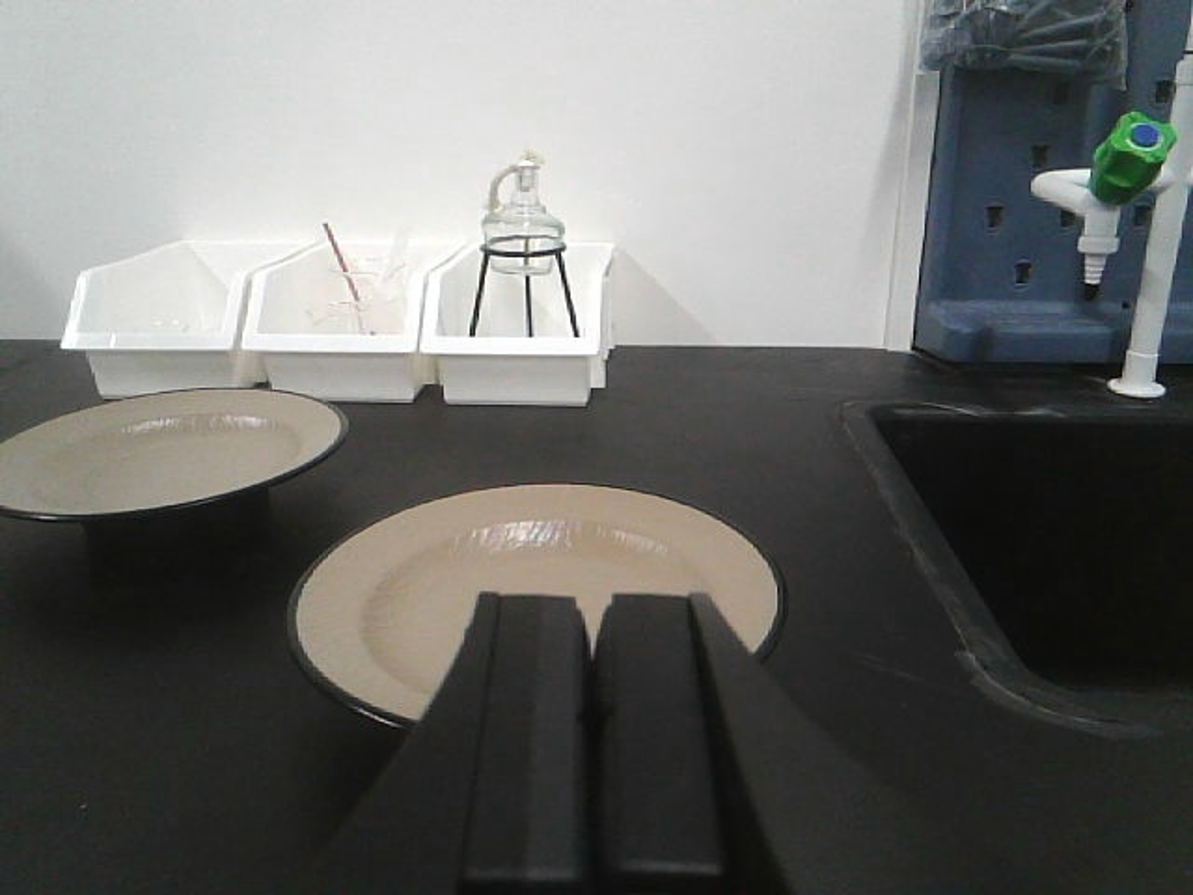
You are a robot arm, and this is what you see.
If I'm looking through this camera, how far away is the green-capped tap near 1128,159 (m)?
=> 0.587
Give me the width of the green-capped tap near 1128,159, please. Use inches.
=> 1.5
